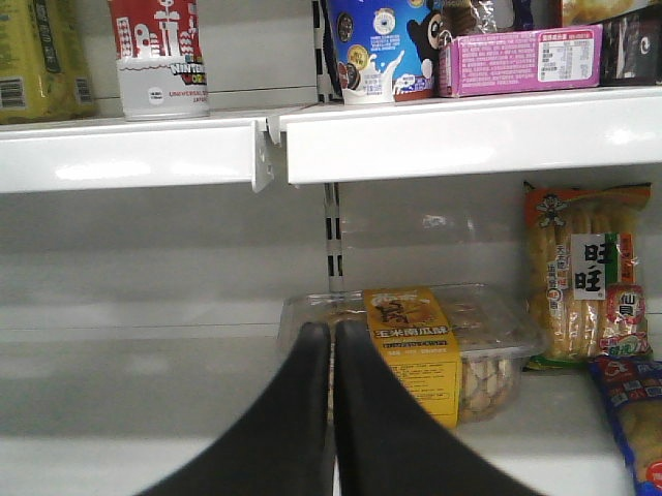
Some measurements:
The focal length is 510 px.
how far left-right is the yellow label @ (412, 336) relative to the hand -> Probably 7.4 centimeters right.
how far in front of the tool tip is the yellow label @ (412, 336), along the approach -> 28.7 centimeters in the pointing direction.
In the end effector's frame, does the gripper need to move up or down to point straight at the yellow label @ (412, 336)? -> Move the gripper down.
